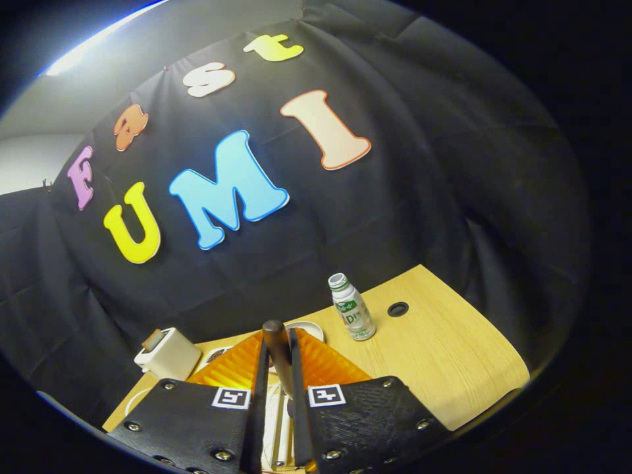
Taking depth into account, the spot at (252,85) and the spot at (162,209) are 60 centimetres apart.
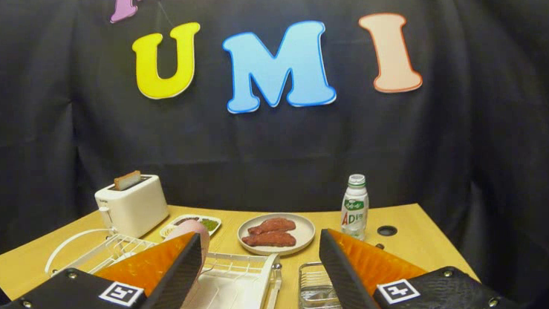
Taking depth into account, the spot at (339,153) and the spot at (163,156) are 62 centimetres apart.
